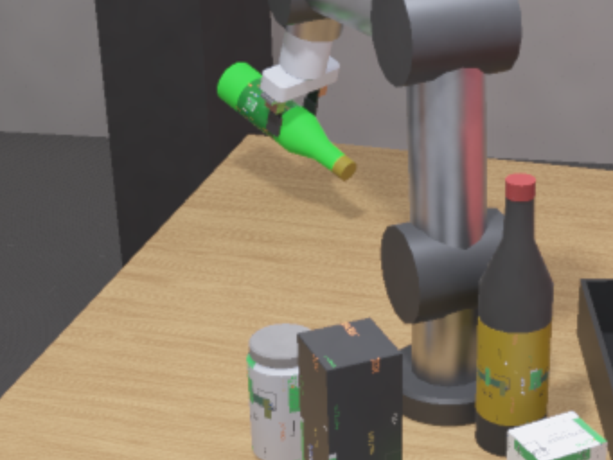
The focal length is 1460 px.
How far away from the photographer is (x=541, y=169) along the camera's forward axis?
218.7cm

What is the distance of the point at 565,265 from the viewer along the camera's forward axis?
6.229 ft

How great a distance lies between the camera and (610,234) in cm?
197.8

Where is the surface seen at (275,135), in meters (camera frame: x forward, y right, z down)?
(1.981, -0.040, -0.127)

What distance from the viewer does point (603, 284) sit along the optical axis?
1696 millimetres

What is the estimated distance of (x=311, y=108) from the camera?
2010mm

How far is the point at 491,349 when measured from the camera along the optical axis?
1457mm

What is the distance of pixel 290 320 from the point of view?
5.860 ft

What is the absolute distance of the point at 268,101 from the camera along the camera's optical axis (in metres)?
1.930

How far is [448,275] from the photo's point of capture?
149.3cm
